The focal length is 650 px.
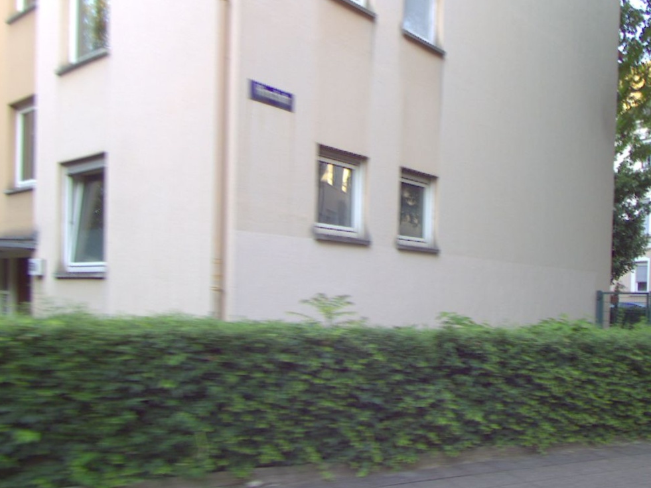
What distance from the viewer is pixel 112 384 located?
14.4ft

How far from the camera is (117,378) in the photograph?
442 centimetres

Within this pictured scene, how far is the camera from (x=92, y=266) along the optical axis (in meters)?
9.00

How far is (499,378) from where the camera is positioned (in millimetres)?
5822

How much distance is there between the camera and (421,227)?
9645mm

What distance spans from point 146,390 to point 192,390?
32cm

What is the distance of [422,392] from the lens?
17.7ft

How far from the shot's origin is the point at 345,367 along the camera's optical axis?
5.08m

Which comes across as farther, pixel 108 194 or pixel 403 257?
pixel 403 257

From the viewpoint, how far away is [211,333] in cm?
469

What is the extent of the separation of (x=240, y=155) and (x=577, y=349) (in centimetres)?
389

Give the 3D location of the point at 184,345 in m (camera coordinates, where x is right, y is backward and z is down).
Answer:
(-0.98, -4.58, 0.69)

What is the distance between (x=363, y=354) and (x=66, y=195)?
6150mm

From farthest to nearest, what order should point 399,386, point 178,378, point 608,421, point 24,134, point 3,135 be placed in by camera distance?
point 24,134
point 3,135
point 608,421
point 399,386
point 178,378

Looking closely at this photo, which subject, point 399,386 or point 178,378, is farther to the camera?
point 399,386

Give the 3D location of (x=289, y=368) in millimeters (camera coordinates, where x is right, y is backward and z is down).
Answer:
(-270, -4904, 912)

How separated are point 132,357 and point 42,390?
1.89 ft

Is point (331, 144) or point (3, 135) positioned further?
point (3, 135)

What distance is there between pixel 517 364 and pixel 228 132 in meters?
3.65

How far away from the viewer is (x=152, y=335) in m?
4.52

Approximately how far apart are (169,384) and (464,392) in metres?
2.63

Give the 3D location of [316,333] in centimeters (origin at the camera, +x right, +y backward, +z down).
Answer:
(-6, -501, 67)

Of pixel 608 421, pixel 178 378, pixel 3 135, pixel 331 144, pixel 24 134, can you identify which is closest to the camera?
pixel 178 378
